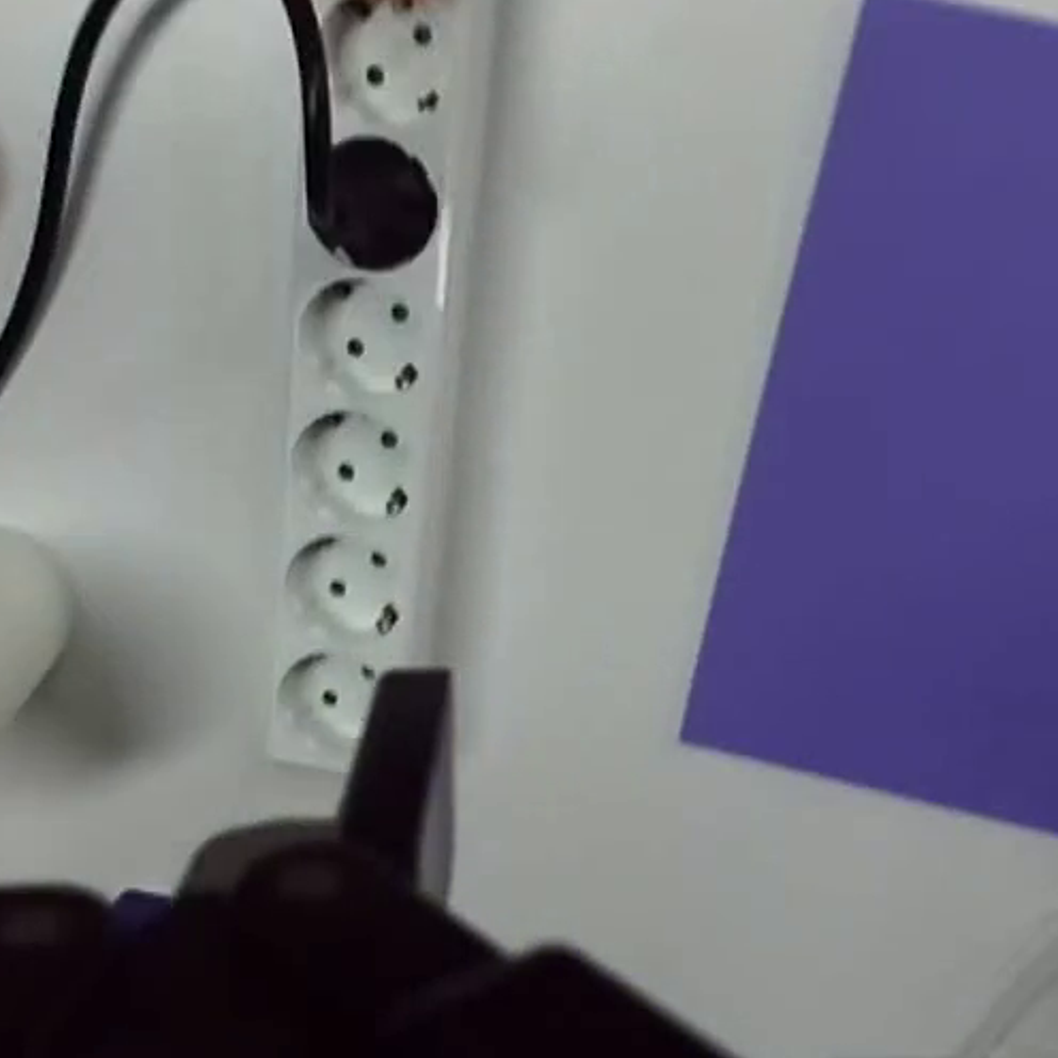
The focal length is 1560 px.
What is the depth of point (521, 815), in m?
0.57
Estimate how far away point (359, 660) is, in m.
0.52
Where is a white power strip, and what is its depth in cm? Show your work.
Location: (376, 323)
Endpoints: (291, 262), (463, 279)
Apparent size = √((463 − 291)² + (279 − 262)²) = 173 px
Physical size ≈ 5.5 cm
Distance from the camera = focal length × physical size ÷ apparent size = 1560 × 5.5 ÷ 173 = 49.6 cm
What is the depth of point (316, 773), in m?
0.58
